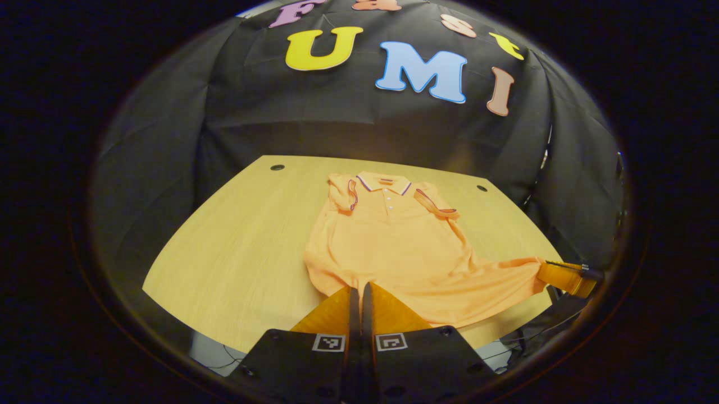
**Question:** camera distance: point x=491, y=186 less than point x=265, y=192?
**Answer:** no

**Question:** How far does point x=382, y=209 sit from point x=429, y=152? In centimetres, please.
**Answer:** 47.1 cm

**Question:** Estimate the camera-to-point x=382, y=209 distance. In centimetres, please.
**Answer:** 46.8 cm

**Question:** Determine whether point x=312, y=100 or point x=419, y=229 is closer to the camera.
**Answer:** point x=419, y=229

